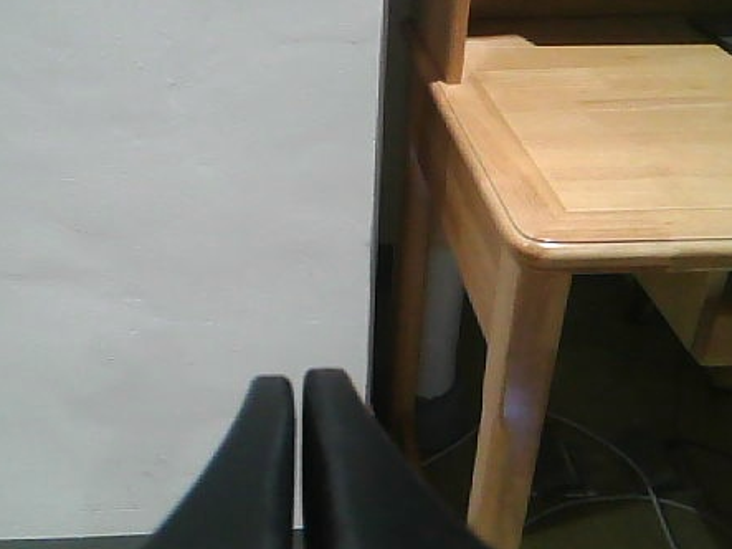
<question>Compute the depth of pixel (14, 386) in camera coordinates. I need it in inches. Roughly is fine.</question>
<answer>roughly 37 inches</answer>
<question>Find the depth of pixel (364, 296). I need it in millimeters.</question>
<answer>roughly 925 millimeters</answer>
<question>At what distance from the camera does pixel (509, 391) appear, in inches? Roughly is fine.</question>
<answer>roughly 26 inches</answer>
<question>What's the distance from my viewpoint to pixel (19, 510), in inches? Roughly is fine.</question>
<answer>roughly 41 inches</answer>
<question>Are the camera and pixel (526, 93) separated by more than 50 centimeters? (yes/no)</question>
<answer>yes</answer>
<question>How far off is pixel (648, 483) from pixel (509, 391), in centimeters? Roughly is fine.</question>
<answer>roughly 84 centimeters</answer>
